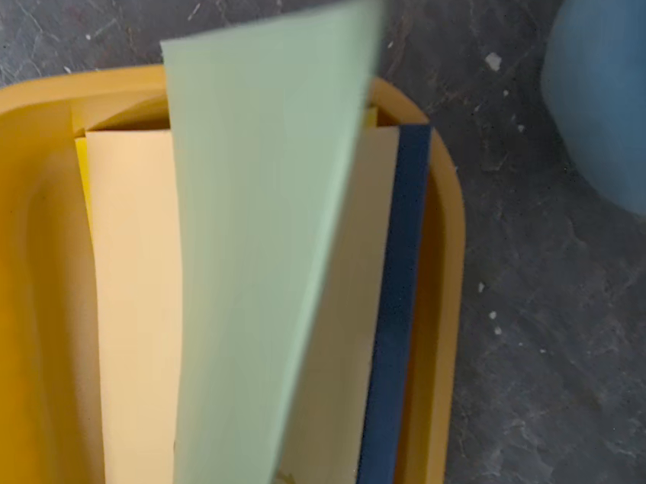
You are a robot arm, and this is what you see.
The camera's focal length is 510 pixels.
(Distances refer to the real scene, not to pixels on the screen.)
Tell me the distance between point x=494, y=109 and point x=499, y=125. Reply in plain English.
From point x=494, y=109 to point x=499, y=125 it is 0.2 inches.

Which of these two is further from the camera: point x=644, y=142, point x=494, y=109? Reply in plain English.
Of point x=644, y=142 and point x=494, y=109, the camera is farther from point x=494, y=109.

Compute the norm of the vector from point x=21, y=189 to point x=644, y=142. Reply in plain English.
Measured in 3D, the distance from point x=21, y=189 to point x=644, y=142 is 7.7 inches.

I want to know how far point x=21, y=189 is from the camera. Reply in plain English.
Judging by eye, point x=21, y=189 is 7.0 inches from the camera.

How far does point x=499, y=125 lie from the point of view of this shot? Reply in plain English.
The distance from the camera to point x=499, y=125 comes out to 9.0 inches.

